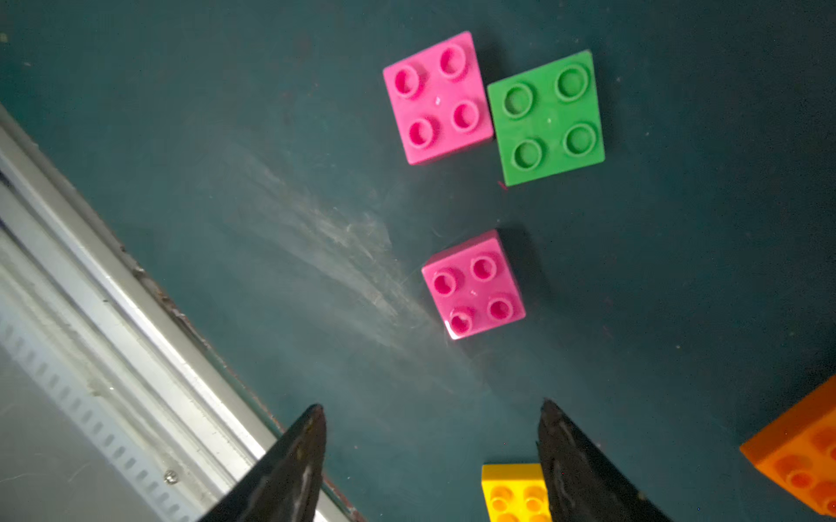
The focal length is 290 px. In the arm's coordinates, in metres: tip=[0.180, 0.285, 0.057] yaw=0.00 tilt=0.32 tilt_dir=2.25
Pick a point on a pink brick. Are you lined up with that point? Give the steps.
Pink brick: at (436, 97)
Where the gripper would land: (442, 345)
Offset right in the image ≈ -0.002 m
Offset up in the image ≈ 0.100 m
Image right, in the arm's axes = (cos(yaw), sin(yaw)) = (cos(0.00), sin(0.00)) = (1.000, 0.000)
Image up, in the arm's axes = (-sin(yaw), cos(yaw)) = (0.000, 1.000)
Move = offset right × image right + offset up × image up = -0.002 × (1.000, 0.000) + 0.100 × (0.000, 1.000) = (-0.002, 0.100) m
Target = tip + move = (0.180, 0.285) + (-0.002, 0.100) = (0.178, 0.385) m
Distance to move = √((-0.002)² + 0.100²) = 0.100 m
Lined up (within 0.02 m)? 0.100 ≥ 0.02, so no
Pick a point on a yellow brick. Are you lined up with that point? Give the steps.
Yellow brick: at (513, 492)
Where the gripper would land: (442, 345)
Offset right in the image ≈ 0.037 m
Offset up in the image ≈ -0.067 m
Image right, in the arm's axes = (cos(yaw), sin(yaw)) = (cos(0.00), sin(0.00)) = (1.000, 0.000)
Image up, in the arm's axes = (-sin(yaw), cos(yaw)) = (0.000, 1.000)
Move = offset right × image right + offset up × image up = 0.037 × (1.000, 0.000) + (-0.067) × (0.000, 1.000) = (0.037, -0.067) m
Target = tip + move = (0.180, 0.285) + (0.037, -0.067) = (0.217, 0.218) m
Distance to move = √(0.037² + (-0.067)²) = 0.077 m
Lined up (within 0.02 m)? 0.077 ≥ 0.02, so no
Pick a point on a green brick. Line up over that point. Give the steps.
Green brick: at (546, 116)
Where the gripper would land: (442, 345)
Offset right in the image ≈ 0.035 m
Offset up in the image ≈ 0.092 m
Image right, in the arm's axes = (cos(yaw), sin(yaw)) = (cos(0.00), sin(0.00)) = (1.000, 0.000)
Image up, in the arm's axes = (-sin(yaw), cos(yaw)) = (0.000, 1.000)
Move = offset right × image right + offset up × image up = 0.035 × (1.000, 0.000) + 0.092 × (0.000, 1.000) = (0.035, 0.092) m
Target = tip + move = (0.180, 0.285) + (0.035, 0.092) = (0.215, 0.377) m
Distance to move = √(0.035² + 0.092²) = 0.098 m
Lined up already (within 0.02 m)? 0.098 ≥ 0.02, so no
